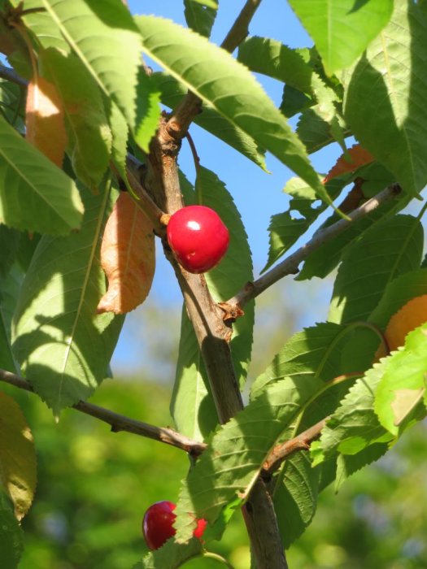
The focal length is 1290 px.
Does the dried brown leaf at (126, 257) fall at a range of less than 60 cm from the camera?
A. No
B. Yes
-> B
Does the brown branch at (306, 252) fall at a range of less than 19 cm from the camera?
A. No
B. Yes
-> A
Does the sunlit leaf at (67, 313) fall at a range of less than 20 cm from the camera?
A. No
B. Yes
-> A
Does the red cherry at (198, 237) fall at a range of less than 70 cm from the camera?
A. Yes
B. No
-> A
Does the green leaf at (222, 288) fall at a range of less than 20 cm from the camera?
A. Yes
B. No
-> B
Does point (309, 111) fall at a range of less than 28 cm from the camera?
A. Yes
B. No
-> B
